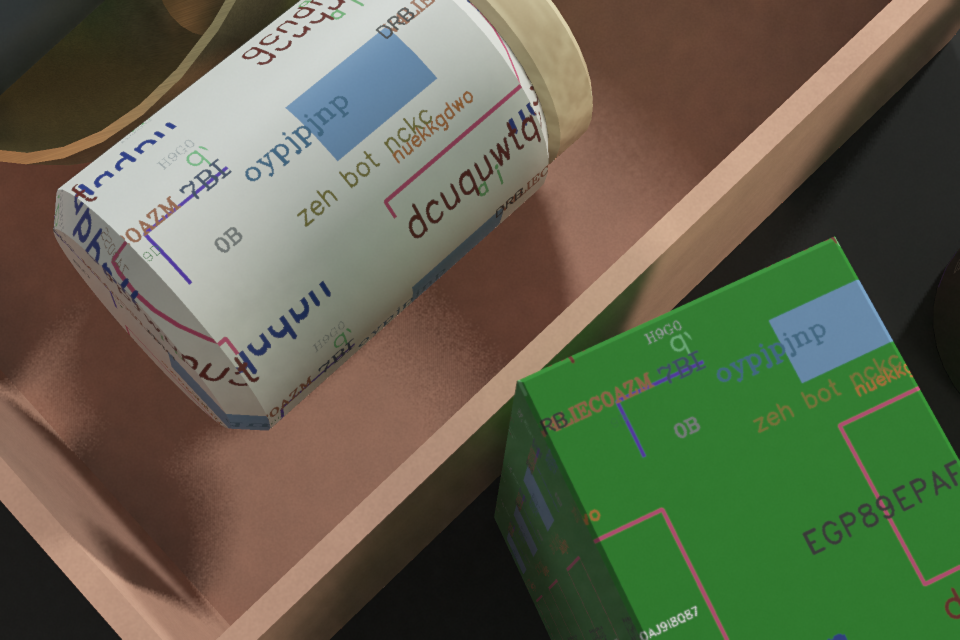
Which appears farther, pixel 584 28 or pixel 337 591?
pixel 584 28

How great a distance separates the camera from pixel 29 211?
42.3 centimetres

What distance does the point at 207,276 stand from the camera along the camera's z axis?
0.879ft

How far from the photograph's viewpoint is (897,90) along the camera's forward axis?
17.15 inches

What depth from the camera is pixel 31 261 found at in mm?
418

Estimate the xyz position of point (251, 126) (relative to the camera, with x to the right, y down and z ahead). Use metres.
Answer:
(-0.047, -0.040, 0.278)

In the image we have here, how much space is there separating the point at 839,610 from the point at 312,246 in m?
0.129

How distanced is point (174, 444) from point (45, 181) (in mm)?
95

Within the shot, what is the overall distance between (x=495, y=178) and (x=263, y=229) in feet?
0.183

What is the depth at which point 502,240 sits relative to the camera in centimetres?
42.1

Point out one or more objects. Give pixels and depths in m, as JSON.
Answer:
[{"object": "jar", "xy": [320, 187], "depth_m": 0.277}]

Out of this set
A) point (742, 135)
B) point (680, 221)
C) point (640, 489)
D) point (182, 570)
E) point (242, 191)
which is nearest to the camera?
point (640, 489)

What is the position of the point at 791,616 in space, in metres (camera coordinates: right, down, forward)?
(0.047, 0.045, 0.204)

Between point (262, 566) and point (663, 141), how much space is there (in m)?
0.181

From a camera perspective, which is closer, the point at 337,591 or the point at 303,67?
the point at 303,67

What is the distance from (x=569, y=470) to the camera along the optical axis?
0.209 meters

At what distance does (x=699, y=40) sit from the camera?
1.441 ft

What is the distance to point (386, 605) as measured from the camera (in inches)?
15.58
